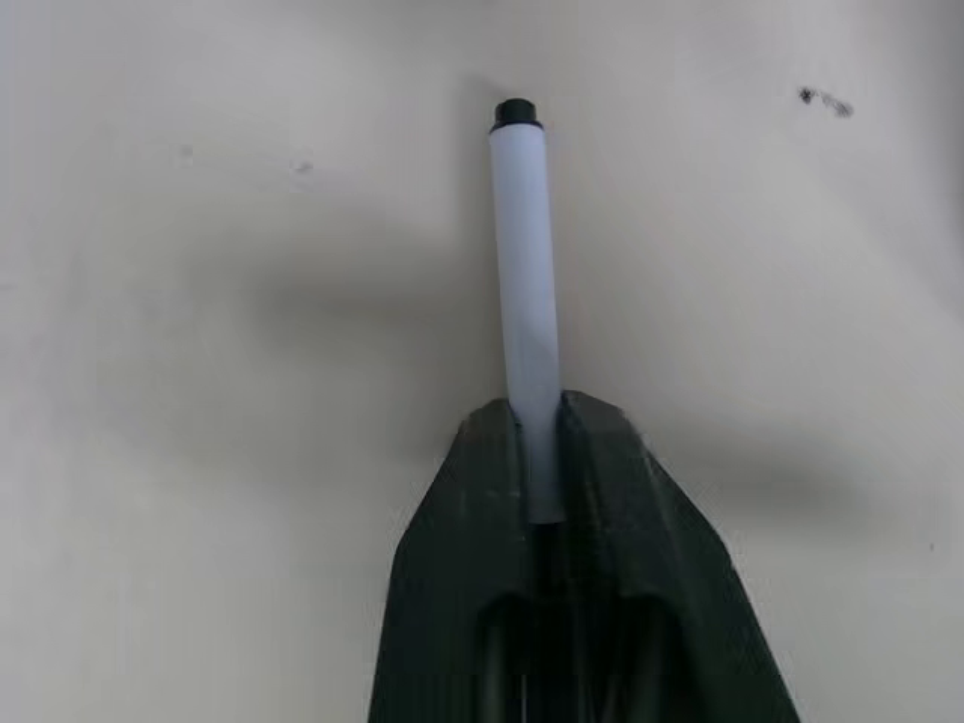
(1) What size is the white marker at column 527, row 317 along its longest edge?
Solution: The object referred to as the white marker at column 527, row 317 is roughly 0.061 m long.
